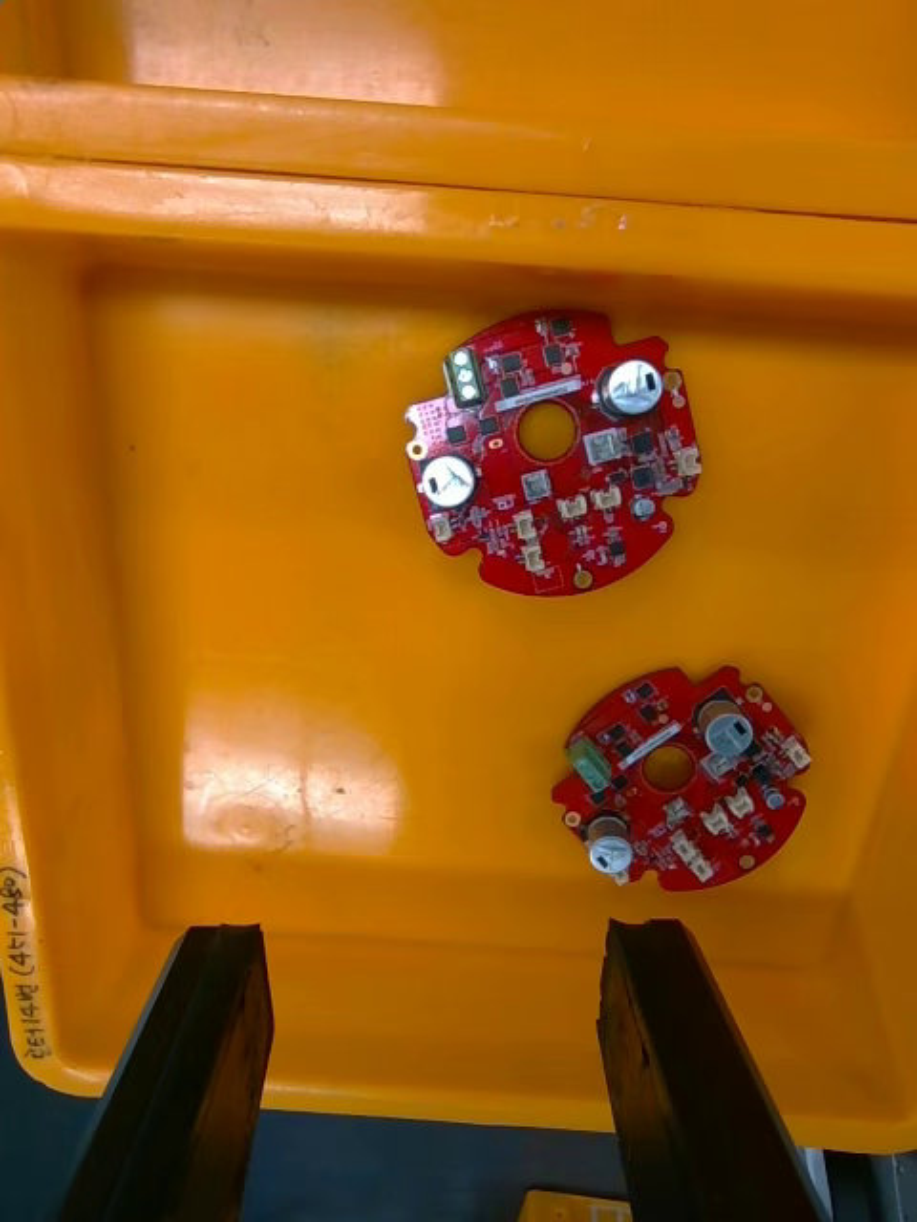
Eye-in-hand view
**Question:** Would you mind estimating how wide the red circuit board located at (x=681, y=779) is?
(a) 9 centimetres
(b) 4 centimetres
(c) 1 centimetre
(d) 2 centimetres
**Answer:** a

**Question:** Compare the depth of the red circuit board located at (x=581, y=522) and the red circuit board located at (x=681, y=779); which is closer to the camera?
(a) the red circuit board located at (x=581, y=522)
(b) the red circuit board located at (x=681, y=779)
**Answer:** a

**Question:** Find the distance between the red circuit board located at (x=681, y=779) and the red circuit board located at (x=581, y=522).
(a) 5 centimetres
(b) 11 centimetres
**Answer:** b

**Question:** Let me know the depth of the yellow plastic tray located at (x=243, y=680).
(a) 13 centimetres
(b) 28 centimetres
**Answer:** b

